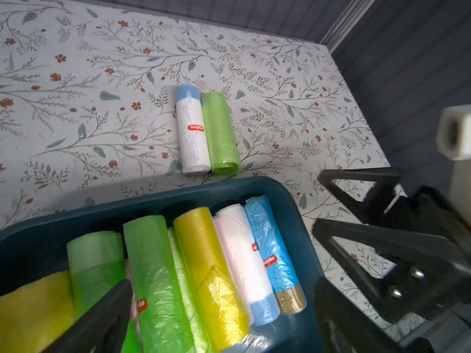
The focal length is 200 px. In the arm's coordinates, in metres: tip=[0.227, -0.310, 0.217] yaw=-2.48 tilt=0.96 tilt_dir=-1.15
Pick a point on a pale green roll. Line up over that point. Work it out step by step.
Pale green roll: at (189, 300)
Going straight down, the gripper lands at: (180, 282)
Gap right in the picture ≈ 0.010 m
Gap up in the picture ≈ -0.015 m
Picture right, in the arm's axes = (cos(yaw), sin(yaw)) = (cos(-2.48), sin(-2.48)) = (-0.789, -0.614)
Picture up, in the arm's axes = (-sin(yaw), cos(yaw)) = (0.614, -0.789)
Move = gap right × picture right + gap up × picture up = 0.010 × (-0.789, -0.614) + (-0.015) × (0.614, -0.789) = (-0.017, 0.006) m
Goal = tip + move = (0.227, -0.310) + (-0.017, 0.006) = (0.210, -0.304) m
Distance to move = √((-0.017)² + 0.006²) = 0.018 m
Lined up before the move (within 0.02 m)? 0.018 < 0.02, so yes
